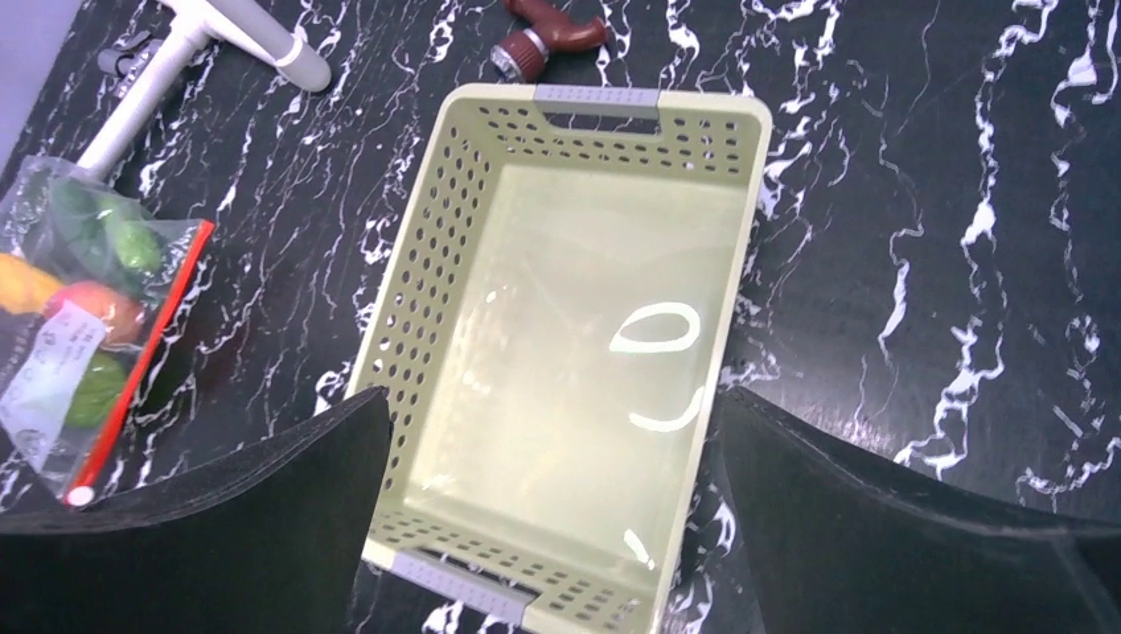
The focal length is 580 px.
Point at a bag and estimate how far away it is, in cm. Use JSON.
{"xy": [99, 260], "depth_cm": 48.8}
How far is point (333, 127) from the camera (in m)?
0.524
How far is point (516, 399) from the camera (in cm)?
39.7
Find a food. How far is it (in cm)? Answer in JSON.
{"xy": [95, 297], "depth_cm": 47.9}
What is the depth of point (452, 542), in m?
0.350
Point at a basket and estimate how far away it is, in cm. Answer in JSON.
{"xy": [542, 346], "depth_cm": 40.0}
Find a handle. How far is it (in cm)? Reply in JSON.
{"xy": [562, 99], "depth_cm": 34.7}
